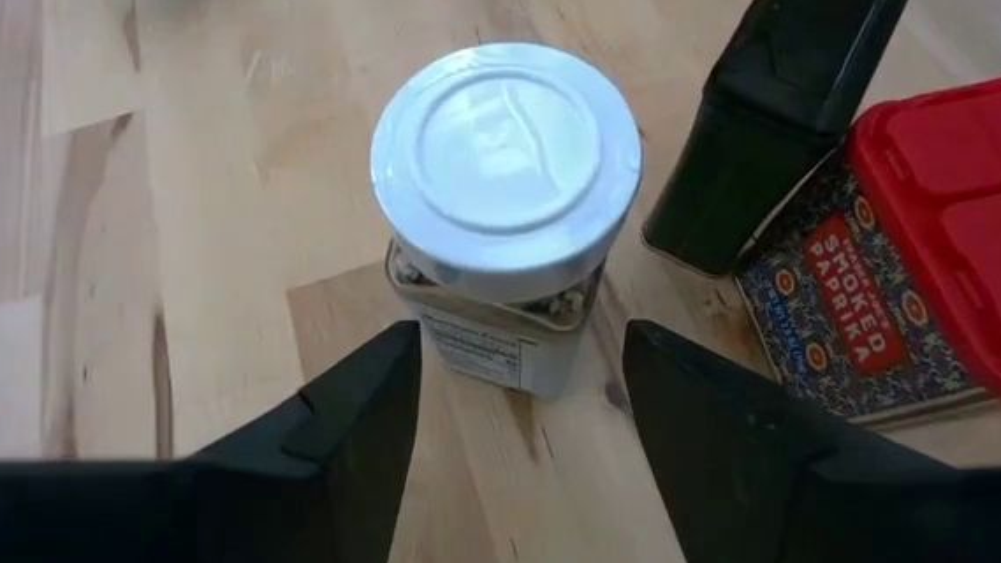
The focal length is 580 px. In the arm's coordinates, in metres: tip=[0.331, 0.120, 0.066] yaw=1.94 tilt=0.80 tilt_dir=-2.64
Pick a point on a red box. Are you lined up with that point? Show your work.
Red box: at (919, 254)
Where the gripper would land, going straight down: (545, 420)
Error right in the image ≈ 0.077 m
Error up in the image ≈ 0.019 m
Image right, in the arm's axes = (cos(yaw), sin(yaw)) = (cos(1.94), sin(1.94)) = (-0.361, 0.933)
Image up, in the arm's axes = (-sin(yaw), cos(yaw)) = (-0.933, -0.361)
Move = error right × image right + error up × image up = 0.077 × (-0.361, 0.933) + 0.019 × (-0.933, -0.361) = (-0.046, 0.065) m
Target = tip + move = (0.331, 0.120) + (-0.046, 0.065) = (0.285, 0.185) m
Length of the move = √((-0.046)² + 0.065²) = 0.080 m
Lined up (within 0.02 m)? 0.080 ≥ 0.02, so no
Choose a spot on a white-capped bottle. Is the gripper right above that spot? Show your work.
White-capped bottle: at (507, 145)
Where the gripper would land, going straight down: (545, 420)
Error right in the image ≈ -0.002 m
Error up in the image ≈ 0.025 m
Image right, in the arm's axes = (cos(yaw), sin(yaw)) = (cos(1.94), sin(1.94)) = (-0.361, 0.933)
Image up, in the arm's axes = (-sin(yaw), cos(yaw)) = (-0.933, -0.361)
Move = error right × image right + error up × image up = -0.002 × (-0.361, 0.933) + 0.025 × (-0.933, -0.361) = (-0.023, -0.011) m
Target = tip + move = (0.331, 0.120) + (-0.023, -0.011) = (0.308, 0.109) m
Length of the move = √((-0.023)² + (-0.011)²) = 0.025 m
Lined up (within 0.02 m)? 0.025 ≥ 0.02, so no
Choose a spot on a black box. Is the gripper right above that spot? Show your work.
Black box: at (780, 95)
Where the gripper would land, going straight down: (545, 420)
Error right in the image ≈ 0.057 m
Error up in the image ≈ 0.057 m
Image right, in the arm's axes = (cos(yaw), sin(yaw)) = (cos(1.94), sin(1.94)) = (-0.361, 0.933)
Image up, in the arm's axes = (-sin(yaw), cos(yaw)) = (-0.933, -0.361)
Move = error right × image right + error up × image up = 0.057 × (-0.361, 0.933) + 0.057 × (-0.933, -0.361) = (-0.074, 0.033) m
Target = tip + move = (0.331, 0.120) + (-0.074, 0.033) = (0.257, 0.153) m
Length of the move = √((-0.074)² + 0.033²) = 0.081 m
Lined up (within 0.02 m)? 0.081 ≥ 0.02, so no
